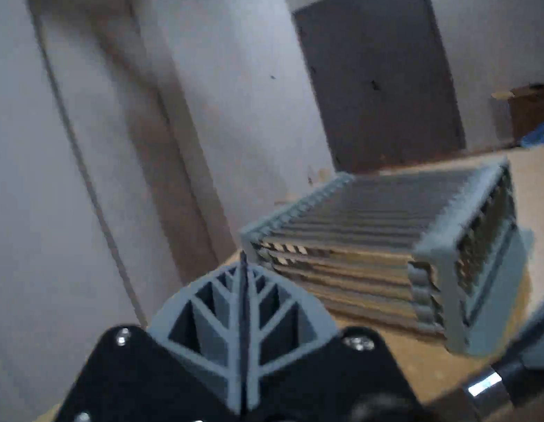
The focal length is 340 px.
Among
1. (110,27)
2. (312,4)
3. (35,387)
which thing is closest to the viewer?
(35,387)

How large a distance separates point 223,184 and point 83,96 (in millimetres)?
944

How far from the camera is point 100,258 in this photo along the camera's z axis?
4.374 ft

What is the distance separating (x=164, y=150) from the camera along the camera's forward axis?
1.95 m

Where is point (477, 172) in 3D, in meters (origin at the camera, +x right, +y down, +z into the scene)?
(0.219, -0.038, 0.348)

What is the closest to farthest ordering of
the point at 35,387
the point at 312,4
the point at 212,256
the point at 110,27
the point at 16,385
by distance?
the point at 35,387, the point at 16,385, the point at 110,27, the point at 212,256, the point at 312,4

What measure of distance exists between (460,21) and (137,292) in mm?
3888

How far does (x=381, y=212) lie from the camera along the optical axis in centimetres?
33.8

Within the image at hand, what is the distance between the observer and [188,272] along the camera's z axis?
2015 mm

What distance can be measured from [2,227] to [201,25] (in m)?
1.76

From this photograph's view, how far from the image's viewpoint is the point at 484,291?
0.955 ft

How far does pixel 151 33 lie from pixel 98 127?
703mm

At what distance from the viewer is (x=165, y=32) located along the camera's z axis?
71.28 inches

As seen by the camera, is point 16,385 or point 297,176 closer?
point 16,385

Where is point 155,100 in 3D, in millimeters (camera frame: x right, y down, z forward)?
(-702, -658, 1929)

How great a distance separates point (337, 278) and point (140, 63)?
1.99m

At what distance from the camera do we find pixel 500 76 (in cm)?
323.0

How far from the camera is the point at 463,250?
23.7cm

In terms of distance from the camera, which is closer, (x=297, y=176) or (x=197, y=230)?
(x=197, y=230)

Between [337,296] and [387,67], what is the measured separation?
3.96 meters

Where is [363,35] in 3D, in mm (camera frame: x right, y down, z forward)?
(1079, -1993, 3669)

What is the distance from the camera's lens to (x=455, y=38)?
329.6cm

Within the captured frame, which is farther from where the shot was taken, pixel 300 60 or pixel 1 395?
pixel 300 60
